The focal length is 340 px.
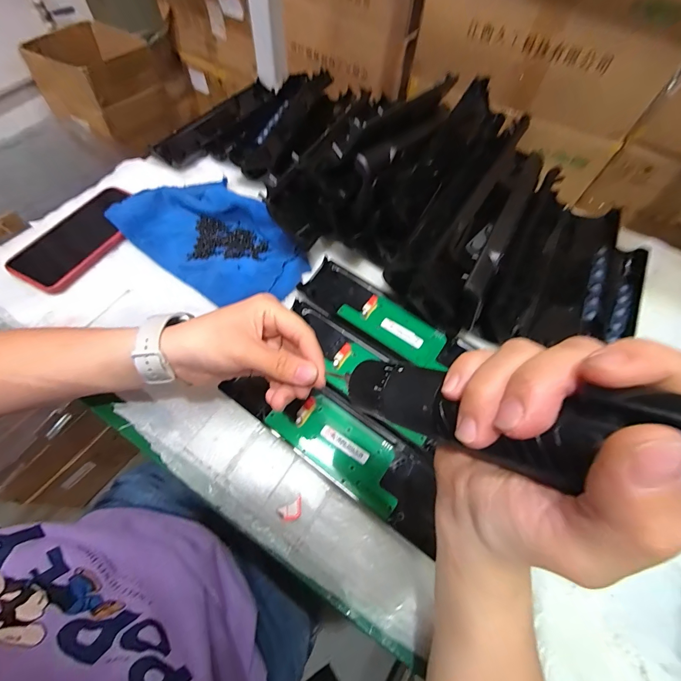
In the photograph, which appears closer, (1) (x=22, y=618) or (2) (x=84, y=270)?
(1) (x=22, y=618)

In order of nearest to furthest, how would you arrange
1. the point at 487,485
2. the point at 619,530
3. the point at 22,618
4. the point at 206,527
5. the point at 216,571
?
1. the point at 619,530
2. the point at 487,485
3. the point at 22,618
4. the point at 216,571
5. the point at 206,527

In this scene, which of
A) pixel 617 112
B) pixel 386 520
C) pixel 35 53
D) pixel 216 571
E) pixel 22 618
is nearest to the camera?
pixel 22 618

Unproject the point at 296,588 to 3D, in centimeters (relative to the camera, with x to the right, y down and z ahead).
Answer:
(-5.2, 29.8, 40.6)

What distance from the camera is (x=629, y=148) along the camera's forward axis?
0.818 m

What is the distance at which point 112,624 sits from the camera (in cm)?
22.8

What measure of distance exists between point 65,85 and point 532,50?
148.9 cm

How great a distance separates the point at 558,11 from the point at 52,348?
1.039 m

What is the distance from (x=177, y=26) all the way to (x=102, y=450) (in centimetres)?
165.2

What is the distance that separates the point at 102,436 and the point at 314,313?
2.609 ft

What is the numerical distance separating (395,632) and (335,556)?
0.068 metres

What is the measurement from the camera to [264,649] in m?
0.351

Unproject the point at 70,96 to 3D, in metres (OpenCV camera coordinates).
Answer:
(-0.983, -0.886, 1.232)

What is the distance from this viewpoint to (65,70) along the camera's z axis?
1151 millimetres

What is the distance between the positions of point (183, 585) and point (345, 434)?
0.196 meters

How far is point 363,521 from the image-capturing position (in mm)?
292

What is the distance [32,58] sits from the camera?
114.7cm

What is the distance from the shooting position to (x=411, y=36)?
3.303 feet

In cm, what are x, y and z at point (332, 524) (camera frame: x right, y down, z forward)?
(-0.7, 16.0, 29.3)

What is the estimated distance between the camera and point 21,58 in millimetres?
1168

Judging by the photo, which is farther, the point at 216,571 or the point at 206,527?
the point at 206,527

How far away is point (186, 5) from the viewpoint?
4.322ft

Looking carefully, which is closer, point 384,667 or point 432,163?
point 432,163
